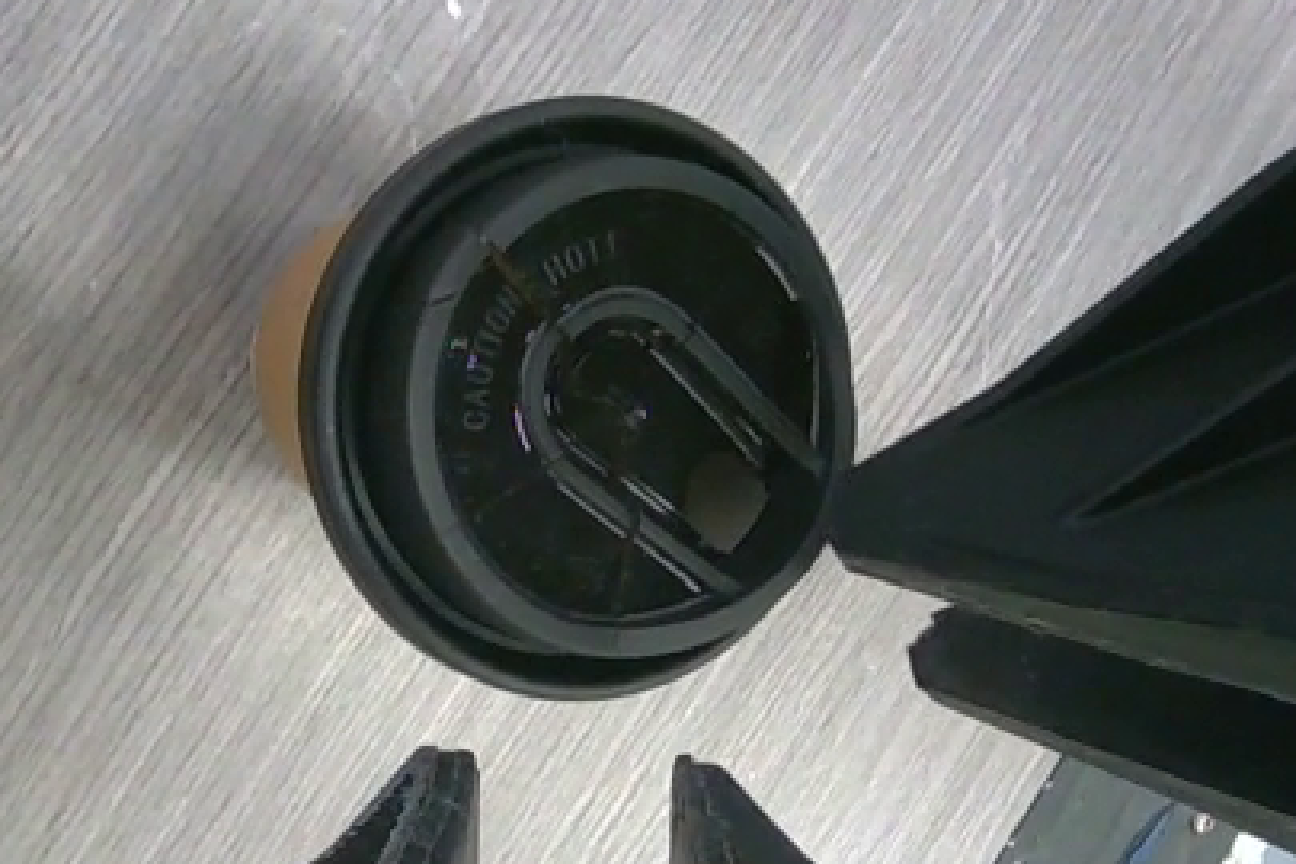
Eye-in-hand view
The black lid at [577, 363] width? -> 8.0 centimetres, roughly.
What is the depth value of the black lid at [577, 363]? -> Estimated at 17.4 centimetres.
